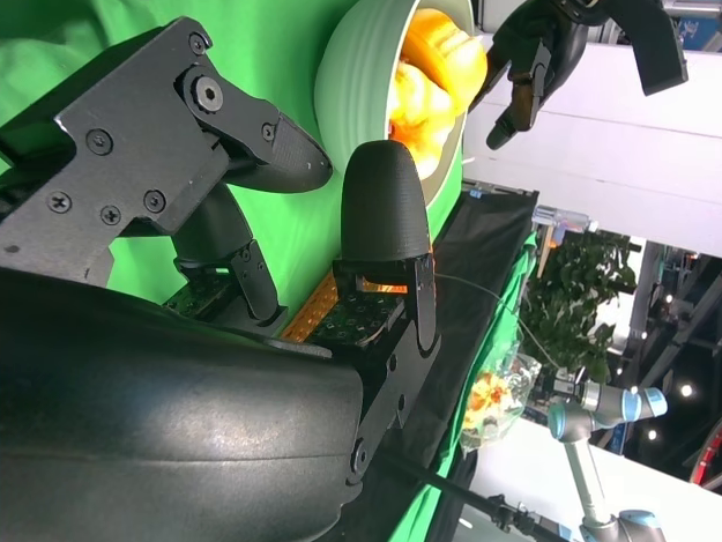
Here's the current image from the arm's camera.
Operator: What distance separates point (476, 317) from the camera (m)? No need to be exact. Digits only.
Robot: 1.12
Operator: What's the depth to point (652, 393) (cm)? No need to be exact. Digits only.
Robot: 120
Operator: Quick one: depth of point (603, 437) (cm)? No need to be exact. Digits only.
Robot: 551
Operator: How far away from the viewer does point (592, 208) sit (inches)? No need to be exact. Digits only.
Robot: 113
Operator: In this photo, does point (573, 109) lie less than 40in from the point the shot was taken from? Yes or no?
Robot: no
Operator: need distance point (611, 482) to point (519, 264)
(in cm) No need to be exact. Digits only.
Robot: 122
